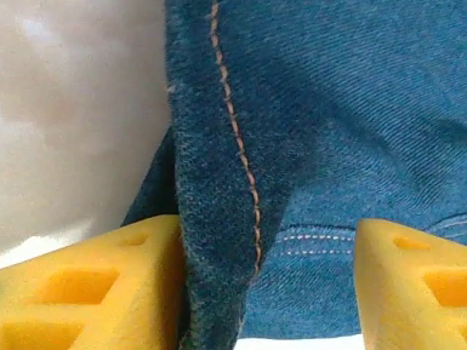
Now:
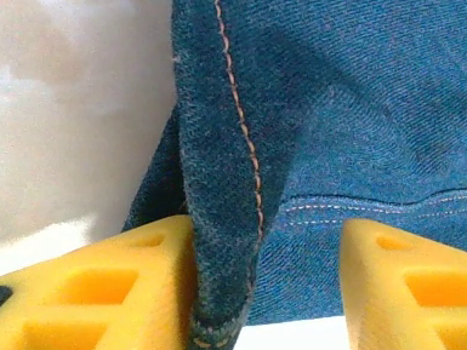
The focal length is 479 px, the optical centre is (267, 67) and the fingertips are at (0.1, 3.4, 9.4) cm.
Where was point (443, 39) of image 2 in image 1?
[434, 69]
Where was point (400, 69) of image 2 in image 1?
[393, 100]
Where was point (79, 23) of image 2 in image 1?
[72, 66]
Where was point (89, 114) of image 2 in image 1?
[79, 154]
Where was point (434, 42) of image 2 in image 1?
[425, 73]
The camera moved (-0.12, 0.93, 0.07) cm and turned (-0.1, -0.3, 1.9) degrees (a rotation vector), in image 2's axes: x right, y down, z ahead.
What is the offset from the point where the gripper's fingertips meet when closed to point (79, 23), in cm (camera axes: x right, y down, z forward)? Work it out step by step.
Same point in image 1: (72, 66)
Lens distortion: small
Corrected for the turn = (72, 66) rotated by (0.1, 0.3, -1.9) degrees = (75, 72)
Shift in y = 72 − 23 = 49 px
Pixels from centre = 72 − 67 = 5 px
Depth = (focal length × move down − pixels from centre × move ahead) ÷ shift = (479 × 0.93 − 5 × 0.07) ÷ 49 = (445.47 − 0.35) ÷ 49 = 445.12 ÷ 49 = 9.1 cm
Right of the camera = (x − centre x) × depth ÷ focal length = (79 − 267) × 9.1 ÷ 479 = -3.6 cm
Down from the camera = (y − centre y) × depth ÷ focal length = (23 − 67) × 9.1 ÷ 479 = -0.8 cm
From the fingertips = (right, down, depth) − fingertips = (-3.6, -0.8, 9.1) − (0.1, 3.4, 9.4) = (-3.7, -4.2, -0.3) cm
Between the fingers? no
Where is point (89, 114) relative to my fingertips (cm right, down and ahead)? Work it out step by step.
Same point in image 1: (79, 154)
Lens distortion: small
Corrected for the turn = (79, 154) rotated by (0.1, 0.3, -1.9) degrees = (85, 159)
Shift in y = 159 − 114 = 45 px
Pixels from centre = 159 − 67 = 92 px
Depth = (focal length × move down − pixels from centre × move ahead) ÷ shift = (479 × 0.93 − 92 × 0.07) ÷ 45 = (445.47 − 6.44) ÷ 45 = 439.03 ÷ 45 = 9.8 cm
Right of the camera = (x − centre x) × depth ÷ focal length = (89 − 267) × 9.8 ÷ 479 = -3.6 cm
Down from the camera = (y − centre y) × depth ÷ focal length = (114 − 67) × 9.8 ÷ 479 = 1.0 cm
From the fingertips = (right, down, depth) − fingertips = (-3.6, 1.0, 9.8) − (0.1, 3.4, 9.4) = (-3.7, -2.4, 0.4) cm
Between the fingers? no
